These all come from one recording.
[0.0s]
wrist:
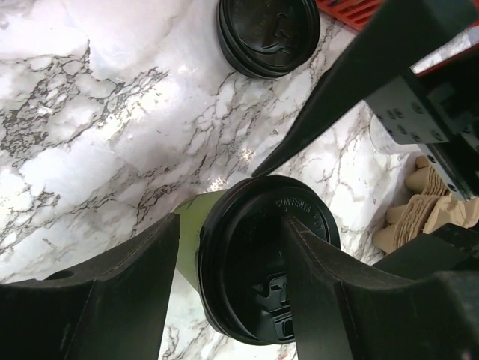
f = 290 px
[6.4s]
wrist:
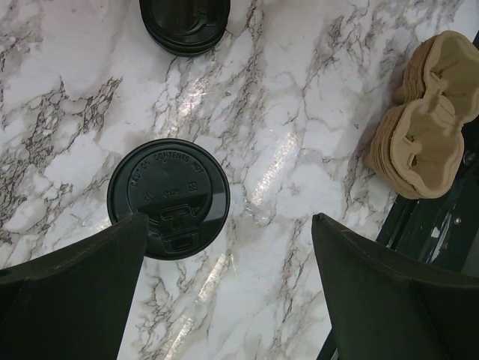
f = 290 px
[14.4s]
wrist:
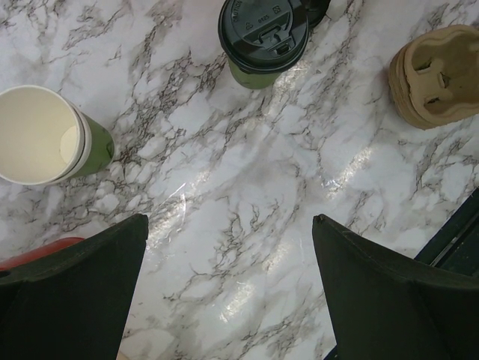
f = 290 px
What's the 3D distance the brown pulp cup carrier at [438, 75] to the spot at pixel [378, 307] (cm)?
40.3 centimetres
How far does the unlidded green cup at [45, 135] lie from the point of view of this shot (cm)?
31.8 centimetres
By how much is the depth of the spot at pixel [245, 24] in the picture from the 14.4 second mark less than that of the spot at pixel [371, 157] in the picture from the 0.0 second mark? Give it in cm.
10.8 centimetres
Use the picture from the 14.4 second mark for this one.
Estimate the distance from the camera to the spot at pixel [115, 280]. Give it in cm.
11.2 centimetres
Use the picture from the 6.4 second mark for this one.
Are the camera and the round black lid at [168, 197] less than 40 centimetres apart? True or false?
true
